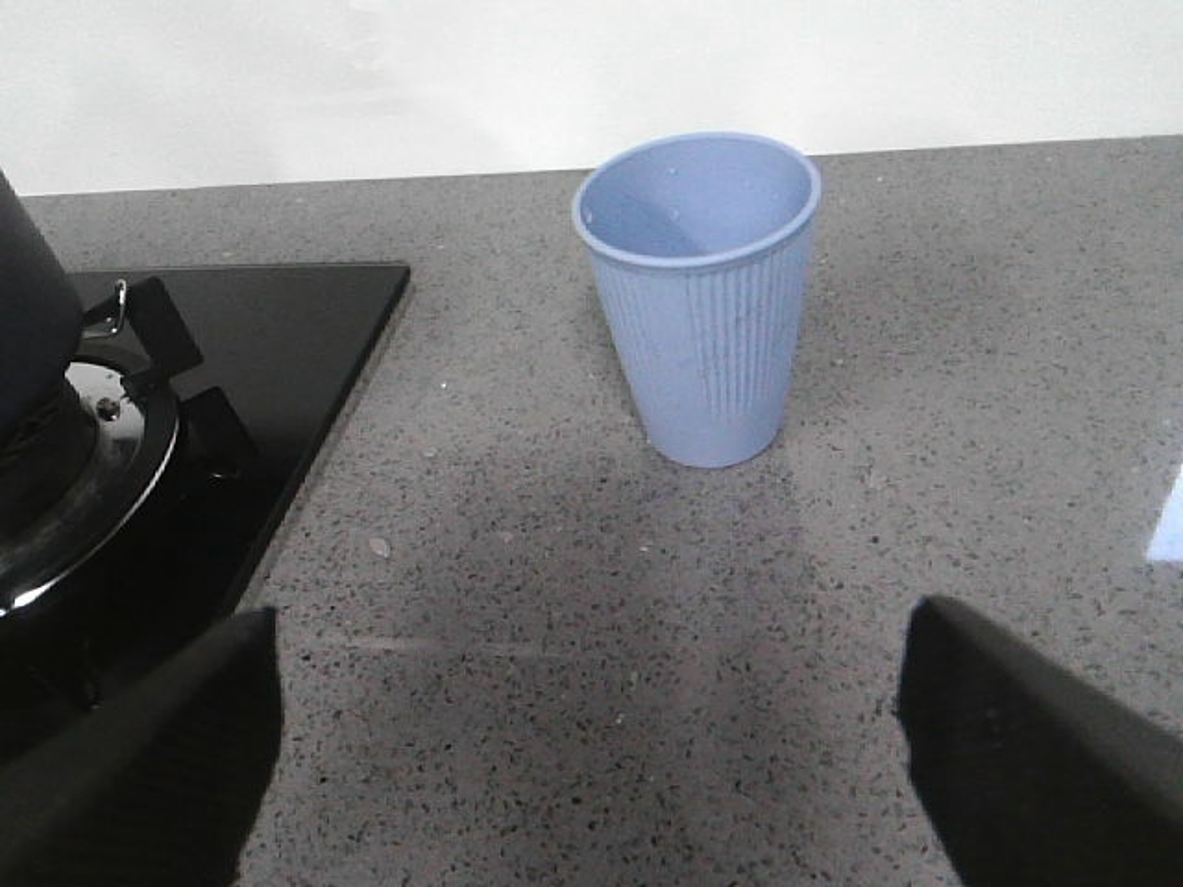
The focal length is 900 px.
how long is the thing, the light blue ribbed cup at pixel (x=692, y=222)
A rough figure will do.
It's about 0.12 metres long.
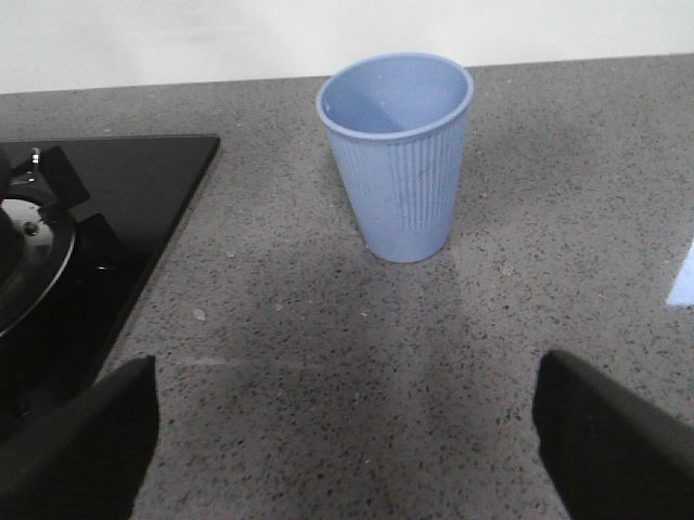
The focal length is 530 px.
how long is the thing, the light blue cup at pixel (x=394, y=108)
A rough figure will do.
It's about 0.12 metres long.
